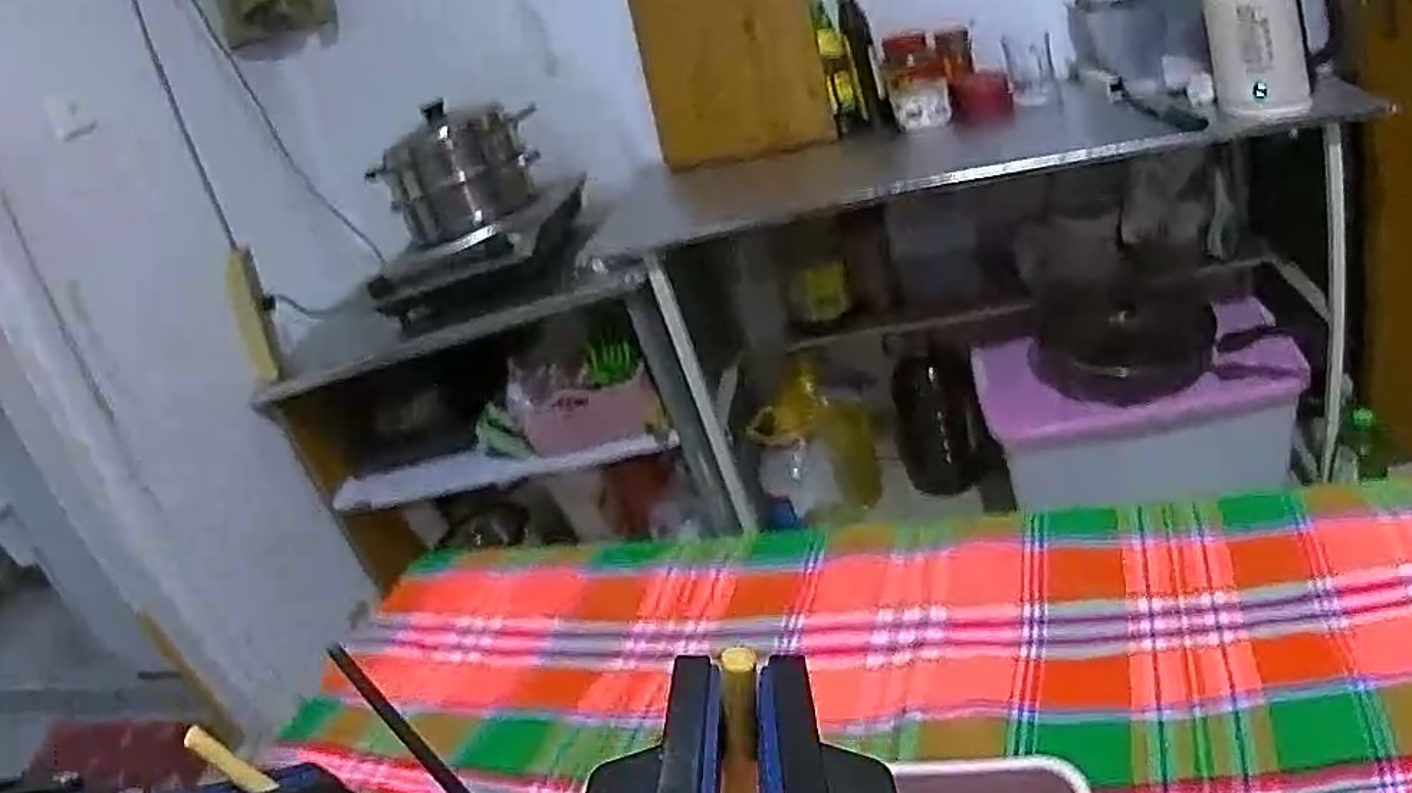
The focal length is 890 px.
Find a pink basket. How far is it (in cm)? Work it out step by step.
Pixel: (587, 415)
Opposite edges: (522, 432), (658, 400)
Size in the image = √((658 − 522)² + (432 − 400)²) = 140 px
Physical size ≈ 22.6 cm
Distance from the camera = focal length × physical size ÷ size in the image = 890 × 22.6 ÷ 140 = 143.7 cm
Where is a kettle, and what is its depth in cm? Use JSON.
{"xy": [1266, 65], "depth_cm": 93.0}
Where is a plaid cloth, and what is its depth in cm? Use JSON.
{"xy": [1306, 714], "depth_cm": 32.4}
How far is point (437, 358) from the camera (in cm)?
152.7
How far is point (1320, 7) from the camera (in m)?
0.89
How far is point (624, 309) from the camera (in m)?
1.31
